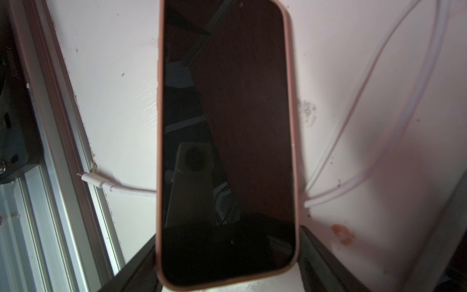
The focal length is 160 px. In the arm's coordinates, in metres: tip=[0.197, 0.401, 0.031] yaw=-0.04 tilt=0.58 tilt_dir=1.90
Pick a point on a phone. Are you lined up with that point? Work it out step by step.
Phone: pixel (227, 126)
Going straight down, the gripper lands at: (231, 236)
Gap right in the picture ~ -0.001 m
Gap up in the picture ~ 0.059 m
Picture right, in the arm's axes = (cos(yaw), sin(yaw)) = (cos(-0.04), sin(-0.04)) = (0.999, -0.040)
Picture up, in the arm's axes = (-sin(yaw), cos(yaw)) = (0.040, 0.999)
Move = gap right * picture right + gap up * picture up = -0.001 * (0.999, -0.040) + 0.059 * (0.040, 0.999) = (0.001, 0.059) m
Goal = tip + move = (0.197, 0.401) + (0.001, 0.059) = (0.198, 0.460) m
Length of the move = sqrt(0.001**2 + 0.059**2) = 0.059 m
Lined up (within 0.02 m)? 0.059 >= 0.02, so no
